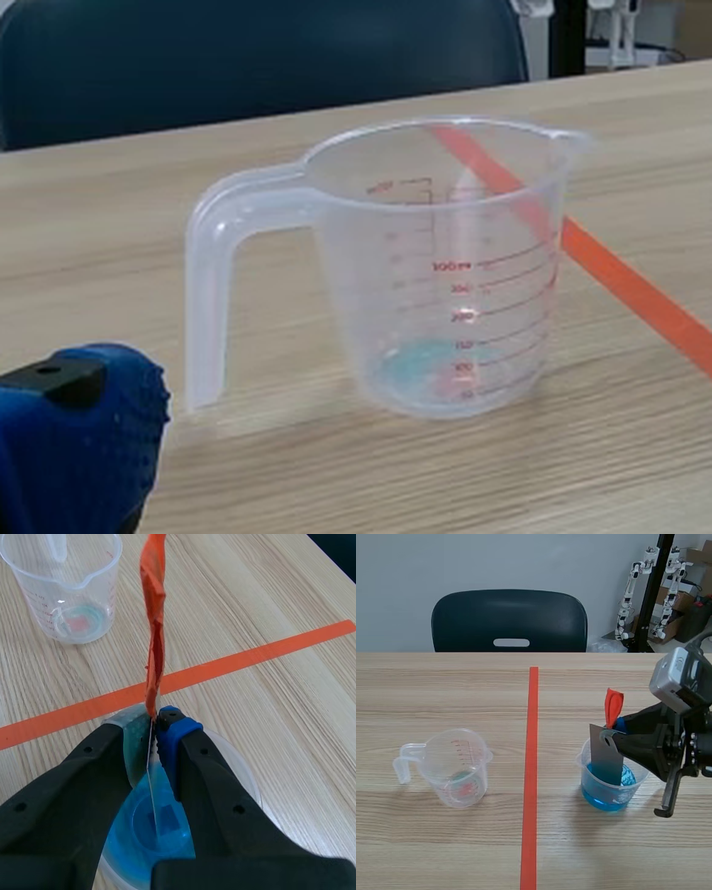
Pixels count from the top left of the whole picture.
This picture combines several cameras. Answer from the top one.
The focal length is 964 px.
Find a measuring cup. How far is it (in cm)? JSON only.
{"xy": [413, 259], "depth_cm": 29.9}
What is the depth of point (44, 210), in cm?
52.8
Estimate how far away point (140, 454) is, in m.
0.106
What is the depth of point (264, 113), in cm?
79.0
